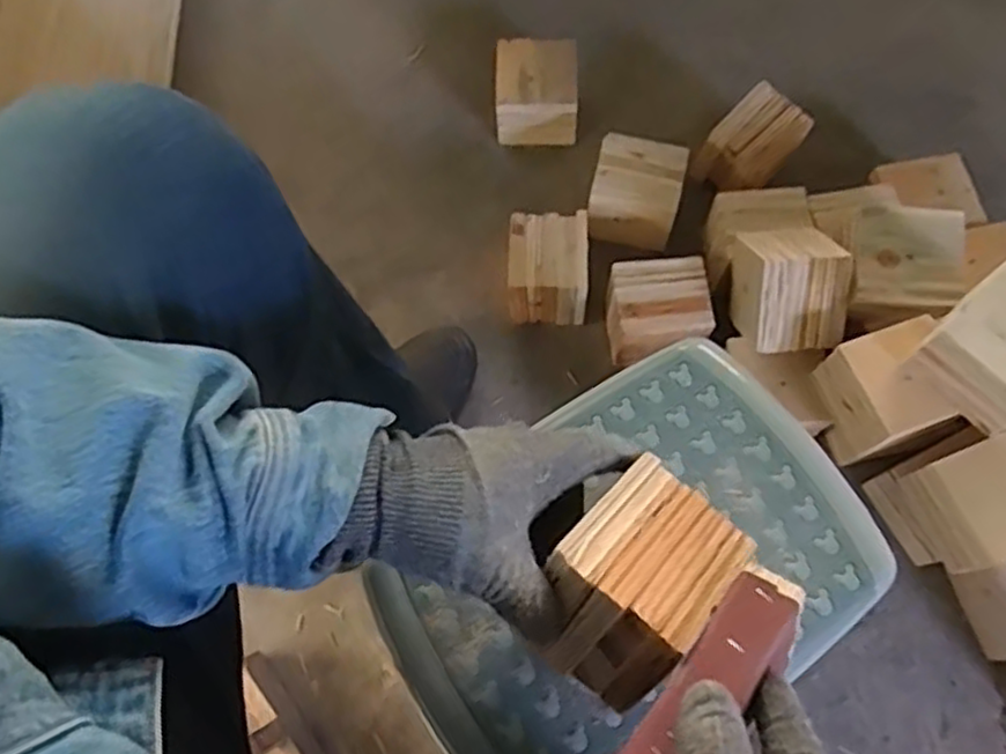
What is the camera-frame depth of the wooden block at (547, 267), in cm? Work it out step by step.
Edges: (548, 212), (548, 323)
Real size across the view ~ 12.2 cm
Size in pixels = 323 - 212 = 111 px
Focal length ~ 800 px
Distance from the camera = focal length * real size / size in pixels = 800 * 12.2 / 111 = 87.9 cm
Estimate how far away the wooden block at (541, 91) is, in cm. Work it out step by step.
Edges: (536, 39), (536, 146)
Real size across the view ~ 12.8 cm
Size in pixels = 146 - 39 = 107 px
Distance from the camera = focal length * real size / size in pixels = 800 * 12.8 / 107 = 95.7 cm
